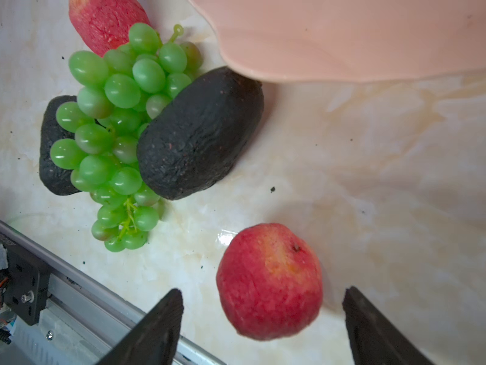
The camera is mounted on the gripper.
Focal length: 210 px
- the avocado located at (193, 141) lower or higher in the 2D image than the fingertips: higher
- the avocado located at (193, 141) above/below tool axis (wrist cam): up by 5.6 cm
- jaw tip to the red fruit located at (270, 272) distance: 2.4 cm
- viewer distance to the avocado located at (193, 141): 11.2 cm
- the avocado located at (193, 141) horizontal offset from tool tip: left by 3.6 cm
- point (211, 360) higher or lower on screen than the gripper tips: lower
